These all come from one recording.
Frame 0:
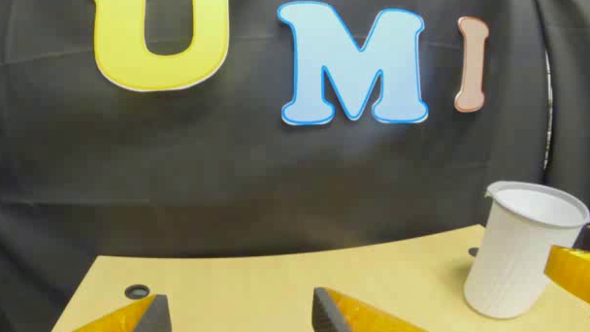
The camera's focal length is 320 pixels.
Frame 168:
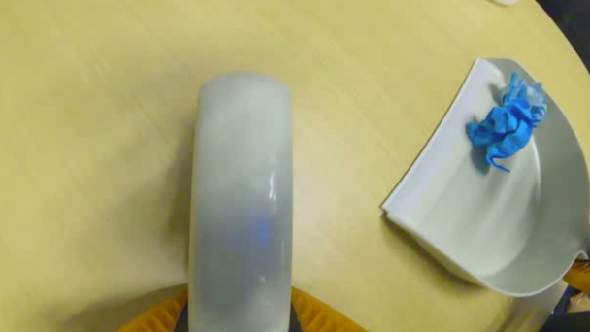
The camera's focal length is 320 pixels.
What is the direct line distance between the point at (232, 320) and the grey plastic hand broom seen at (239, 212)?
45 millimetres
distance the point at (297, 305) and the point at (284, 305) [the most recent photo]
20 millimetres
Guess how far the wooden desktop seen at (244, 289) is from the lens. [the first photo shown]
615 millimetres
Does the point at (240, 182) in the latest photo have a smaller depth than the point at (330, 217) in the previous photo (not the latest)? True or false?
True
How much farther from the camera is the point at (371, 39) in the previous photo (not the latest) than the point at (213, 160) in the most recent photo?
607 millimetres
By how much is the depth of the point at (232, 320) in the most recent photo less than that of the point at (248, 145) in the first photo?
592 millimetres
